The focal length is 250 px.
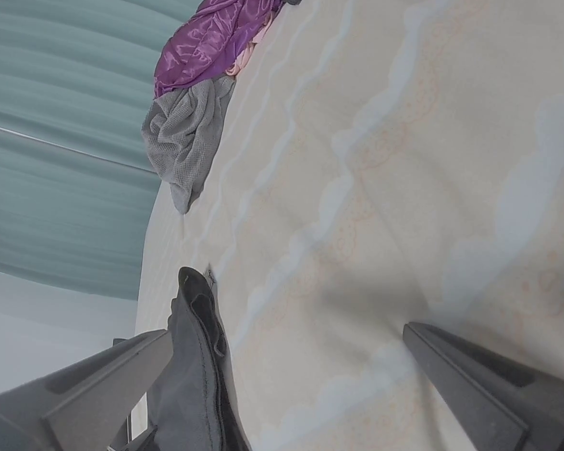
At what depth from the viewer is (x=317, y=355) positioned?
10.8 centimetres

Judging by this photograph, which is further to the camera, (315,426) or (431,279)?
(315,426)

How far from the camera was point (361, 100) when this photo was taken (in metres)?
0.116

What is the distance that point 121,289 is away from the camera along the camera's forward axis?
2.298m

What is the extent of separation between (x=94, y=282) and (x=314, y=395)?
280.8 centimetres

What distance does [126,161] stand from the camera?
59.71 inches

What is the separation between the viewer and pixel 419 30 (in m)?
0.089

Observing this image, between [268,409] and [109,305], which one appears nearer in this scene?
[268,409]

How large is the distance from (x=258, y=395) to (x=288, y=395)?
0.105 feet

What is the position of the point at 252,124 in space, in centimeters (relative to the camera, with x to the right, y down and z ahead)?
(-3.0, -10.3, 24.2)

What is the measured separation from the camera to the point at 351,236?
0.352 feet

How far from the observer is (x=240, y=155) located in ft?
0.825

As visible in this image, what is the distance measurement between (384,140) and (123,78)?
5.510 ft

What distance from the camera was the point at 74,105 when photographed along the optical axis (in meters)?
1.157

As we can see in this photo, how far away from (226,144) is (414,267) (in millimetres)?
284

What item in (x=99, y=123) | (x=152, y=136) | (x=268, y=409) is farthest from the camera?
(x=99, y=123)

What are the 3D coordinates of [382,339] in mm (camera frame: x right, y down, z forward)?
(37, 42, 84)

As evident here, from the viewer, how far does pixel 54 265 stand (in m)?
1.822

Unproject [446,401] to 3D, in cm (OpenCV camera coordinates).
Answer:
(5.0, 5.4, 5.8)

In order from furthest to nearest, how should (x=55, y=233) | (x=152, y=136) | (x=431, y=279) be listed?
(x=55, y=233), (x=152, y=136), (x=431, y=279)

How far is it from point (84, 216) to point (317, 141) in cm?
220.9

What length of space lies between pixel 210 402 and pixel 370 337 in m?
0.145

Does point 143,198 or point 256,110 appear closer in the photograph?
point 256,110
